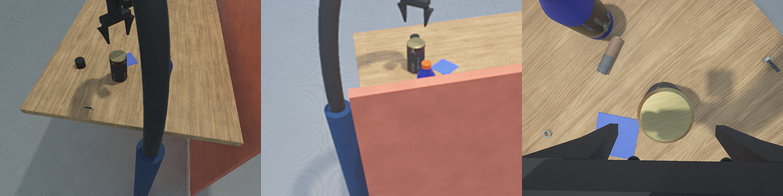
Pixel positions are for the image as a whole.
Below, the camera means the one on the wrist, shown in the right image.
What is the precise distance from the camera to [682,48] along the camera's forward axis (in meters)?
0.318

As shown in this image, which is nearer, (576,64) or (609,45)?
(609,45)

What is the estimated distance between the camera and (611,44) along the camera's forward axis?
304 millimetres

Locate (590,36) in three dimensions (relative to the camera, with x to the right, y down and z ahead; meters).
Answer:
(-0.096, -0.096, 0.289)

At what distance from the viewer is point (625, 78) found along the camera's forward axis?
12.94 inches

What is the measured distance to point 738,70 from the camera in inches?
12.56

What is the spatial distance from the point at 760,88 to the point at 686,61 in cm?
13.4

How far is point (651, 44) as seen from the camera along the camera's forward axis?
31.9cm

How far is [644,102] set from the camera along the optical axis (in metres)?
0.210

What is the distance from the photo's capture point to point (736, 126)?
0.333 metres

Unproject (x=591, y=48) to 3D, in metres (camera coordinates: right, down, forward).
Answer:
(-0.106, -0.086, 0.324)

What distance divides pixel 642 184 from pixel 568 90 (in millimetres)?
325

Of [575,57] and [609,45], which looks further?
[575,57]

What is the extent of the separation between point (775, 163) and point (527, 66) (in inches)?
15.21

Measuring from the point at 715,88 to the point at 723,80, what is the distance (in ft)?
0.061

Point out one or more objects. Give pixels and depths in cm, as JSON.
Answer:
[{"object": "can", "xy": [665, 113], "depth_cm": 21.0}, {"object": "bottle", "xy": [580, 16], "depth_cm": 21.1}, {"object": "nut", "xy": [546, 134], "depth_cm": 34.7}, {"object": "battery", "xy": [609, 55], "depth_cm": 30.6}, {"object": "tile", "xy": [625, 134], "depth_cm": 34.1}, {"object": "bolt", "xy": [771, 63], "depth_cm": 30.7}]

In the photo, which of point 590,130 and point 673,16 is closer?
point 673,16

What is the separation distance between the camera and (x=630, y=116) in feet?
1.110
